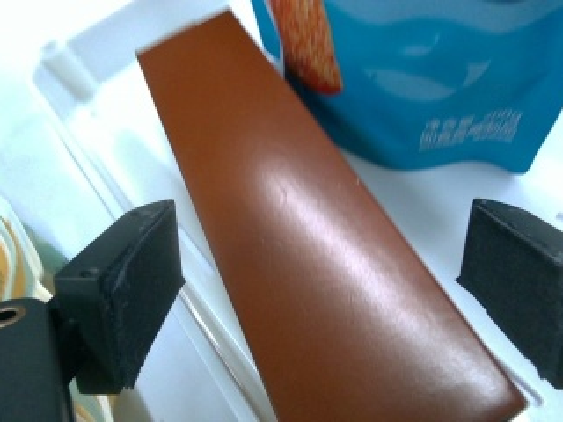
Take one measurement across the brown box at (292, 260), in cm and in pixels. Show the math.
True size ~ 4.9 cm
Edges: (233, 305), (374, 199)
Size in pixels = sqrt((374 - 233)**2 + (305 - 199)**2) = 176 px
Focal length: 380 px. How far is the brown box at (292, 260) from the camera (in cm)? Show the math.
Distance = focal length * true size / size in pixels = 380 * 4.9 / 176 = 10.6 cm
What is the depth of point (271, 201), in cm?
11.7
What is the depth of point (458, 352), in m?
0.086
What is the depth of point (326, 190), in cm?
11.5
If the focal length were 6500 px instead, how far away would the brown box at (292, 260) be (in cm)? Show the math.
Distance = focal length * true size / size in pixels = 6500 * 4.9 / 176 = 181.0 cm
